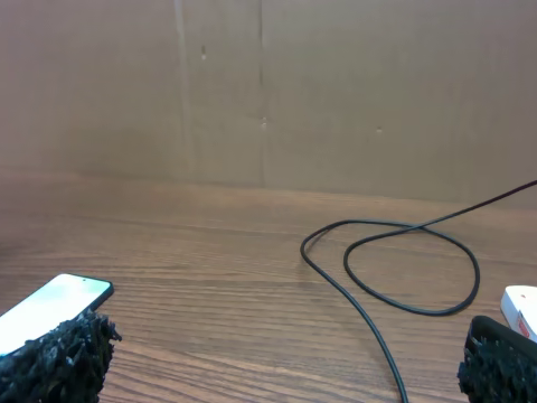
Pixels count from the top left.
Prompt: Could you estimate how far the phone is from the fingertips of the gripper? Reply in plain English.
Response: It's 36.9 centimetres.

